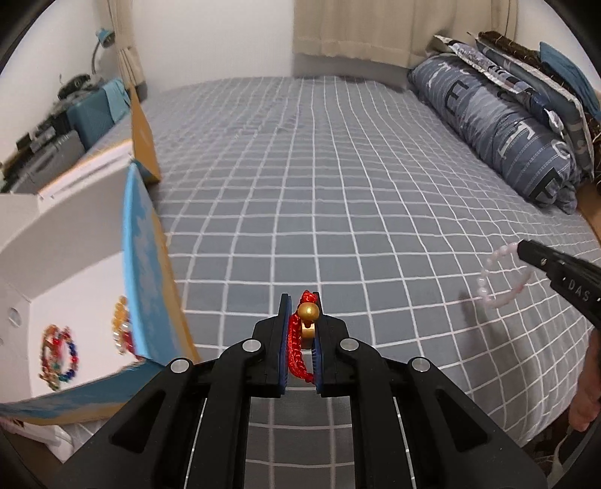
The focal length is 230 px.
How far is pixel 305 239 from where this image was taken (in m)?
0.287

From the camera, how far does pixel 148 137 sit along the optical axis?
323 mm

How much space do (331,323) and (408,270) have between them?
206mm

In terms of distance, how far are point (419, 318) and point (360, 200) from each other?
0.667ft

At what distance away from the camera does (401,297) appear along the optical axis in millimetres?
234

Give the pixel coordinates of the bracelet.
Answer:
(500, 274)

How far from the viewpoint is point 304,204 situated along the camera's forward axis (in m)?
0.339

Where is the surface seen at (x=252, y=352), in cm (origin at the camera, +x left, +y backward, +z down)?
(1.6, -7.1, 3.5)

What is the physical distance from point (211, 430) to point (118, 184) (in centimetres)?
28.3

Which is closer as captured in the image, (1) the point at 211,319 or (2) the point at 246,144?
(1) the point at 211,319

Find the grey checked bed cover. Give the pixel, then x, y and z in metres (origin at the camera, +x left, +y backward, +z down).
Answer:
(319, 188), at (-0.034, -0.370, -0.096)

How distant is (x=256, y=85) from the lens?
0.835m

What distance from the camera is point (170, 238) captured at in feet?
0.934

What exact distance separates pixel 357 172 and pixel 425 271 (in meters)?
0.237

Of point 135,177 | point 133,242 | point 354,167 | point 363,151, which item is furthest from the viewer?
point 363,151

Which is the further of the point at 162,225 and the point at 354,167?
the point at 354,167

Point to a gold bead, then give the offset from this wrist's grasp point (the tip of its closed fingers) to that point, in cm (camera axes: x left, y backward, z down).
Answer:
[308, 310], offset (-0.4, 3.8, -0.9)

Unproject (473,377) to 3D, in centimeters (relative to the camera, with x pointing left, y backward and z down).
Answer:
(-18.6, -16.3, 13.9)

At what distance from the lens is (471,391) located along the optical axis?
0.152 meters

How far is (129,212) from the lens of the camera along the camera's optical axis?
15.1 centimetres
